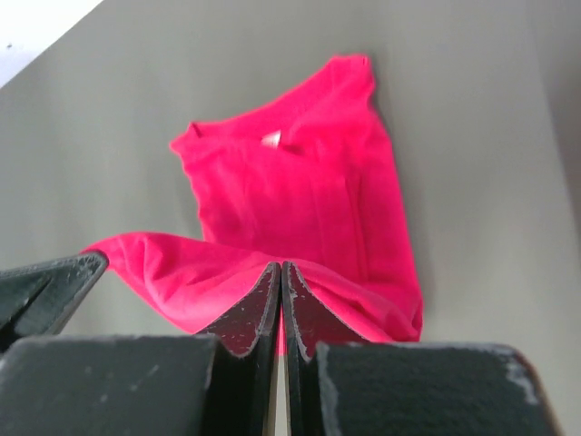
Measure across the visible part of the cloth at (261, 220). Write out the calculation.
Actual span ≈ 22.9 cm
Edges: (103, 252), (399, 194)
Span in pixels = √((399 - 103)² + (252 - 194)²) = 302 px
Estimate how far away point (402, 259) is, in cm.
29.0
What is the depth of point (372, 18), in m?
0.288
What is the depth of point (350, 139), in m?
0.295
